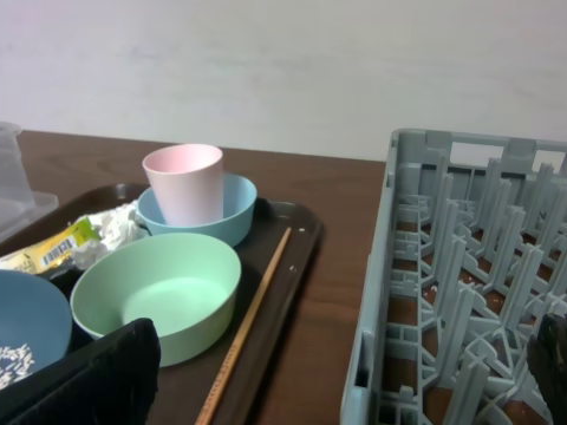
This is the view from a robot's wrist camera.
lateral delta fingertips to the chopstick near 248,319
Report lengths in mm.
left: 75 mm

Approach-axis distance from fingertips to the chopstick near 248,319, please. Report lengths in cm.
17 cm

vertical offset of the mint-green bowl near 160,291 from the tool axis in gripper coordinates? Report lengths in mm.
down: 130 mm

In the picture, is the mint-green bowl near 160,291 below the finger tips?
no

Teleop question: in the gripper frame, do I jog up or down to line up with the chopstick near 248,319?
down

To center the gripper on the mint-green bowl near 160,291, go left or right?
left

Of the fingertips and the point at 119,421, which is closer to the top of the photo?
the fingertips

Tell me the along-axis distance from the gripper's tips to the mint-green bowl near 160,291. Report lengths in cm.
20 cm

